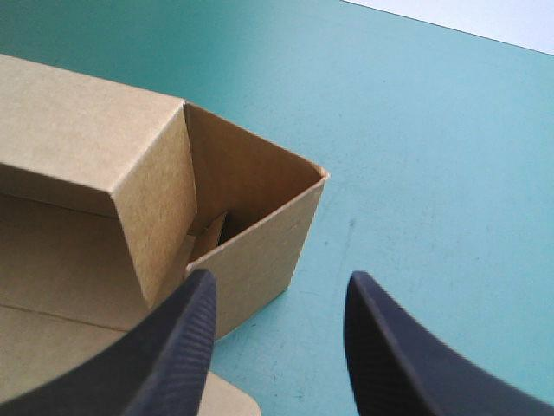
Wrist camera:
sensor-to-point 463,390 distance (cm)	7
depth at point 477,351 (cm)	40
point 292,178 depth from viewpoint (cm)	30
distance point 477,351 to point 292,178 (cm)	25
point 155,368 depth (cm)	7
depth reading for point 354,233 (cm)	44
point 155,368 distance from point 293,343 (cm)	33
